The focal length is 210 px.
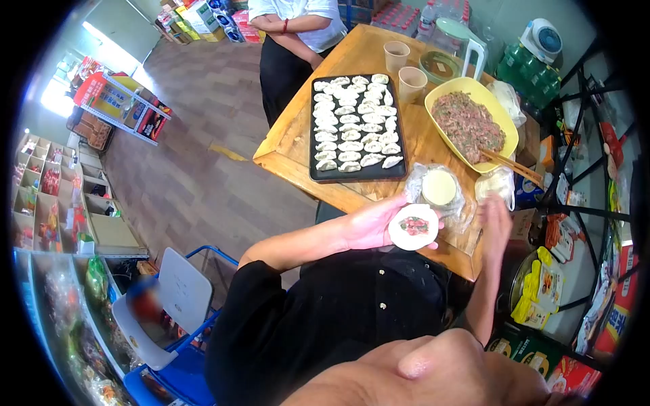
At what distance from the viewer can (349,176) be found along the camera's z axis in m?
0.486

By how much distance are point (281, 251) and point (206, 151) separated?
1.365 meters

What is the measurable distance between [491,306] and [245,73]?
2.093 m

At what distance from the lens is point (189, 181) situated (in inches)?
51.12

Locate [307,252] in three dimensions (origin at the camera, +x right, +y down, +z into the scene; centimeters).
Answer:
(-3.8, 7.9, 35.7)

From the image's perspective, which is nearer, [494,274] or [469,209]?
[494,274]

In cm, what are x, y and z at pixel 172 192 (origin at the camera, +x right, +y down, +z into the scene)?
(-125.8, -11.9, 131.4)

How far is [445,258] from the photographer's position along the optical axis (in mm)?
427

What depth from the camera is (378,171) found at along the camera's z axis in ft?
1.554

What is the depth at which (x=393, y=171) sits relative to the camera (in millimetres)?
469

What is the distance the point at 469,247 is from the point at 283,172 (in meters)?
0.508

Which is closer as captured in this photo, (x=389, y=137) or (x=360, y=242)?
(x=360, y=242)

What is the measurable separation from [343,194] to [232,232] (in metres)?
0.976

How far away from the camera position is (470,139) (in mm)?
373

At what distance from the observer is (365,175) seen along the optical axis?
0.481 meters

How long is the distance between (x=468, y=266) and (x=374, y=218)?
0.331 meters

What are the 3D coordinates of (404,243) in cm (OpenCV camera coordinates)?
(11.7, 5.6, 30.7)

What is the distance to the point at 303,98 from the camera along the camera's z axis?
531 mm

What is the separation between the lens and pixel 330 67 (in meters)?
0.545

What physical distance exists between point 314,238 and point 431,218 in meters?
0.194
